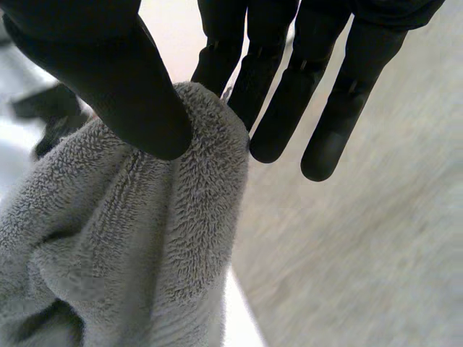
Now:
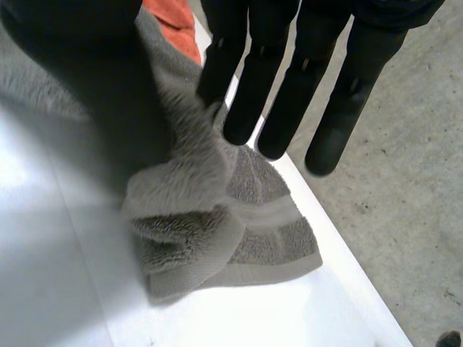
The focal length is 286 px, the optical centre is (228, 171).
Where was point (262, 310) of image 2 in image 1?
out of view
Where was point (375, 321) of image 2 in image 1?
out of view
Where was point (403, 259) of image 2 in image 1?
out of view
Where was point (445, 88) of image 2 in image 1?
[381, 269]
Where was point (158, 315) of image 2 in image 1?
out of view
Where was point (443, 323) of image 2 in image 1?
out of view
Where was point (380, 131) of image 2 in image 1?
[328, 301]
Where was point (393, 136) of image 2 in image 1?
[339, 308]
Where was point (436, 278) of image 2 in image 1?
out of view
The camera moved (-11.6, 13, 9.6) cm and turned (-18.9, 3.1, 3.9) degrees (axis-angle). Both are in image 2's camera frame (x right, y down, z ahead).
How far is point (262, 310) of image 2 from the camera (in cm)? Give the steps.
Same point in image 1: out of view, so can't triangulate
Estimated depth ≈ 26.0 cm
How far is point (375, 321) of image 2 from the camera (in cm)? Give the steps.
Same point in image 1: out of view, so can't triangulate
Estimated depth ≈ 45.3 cm
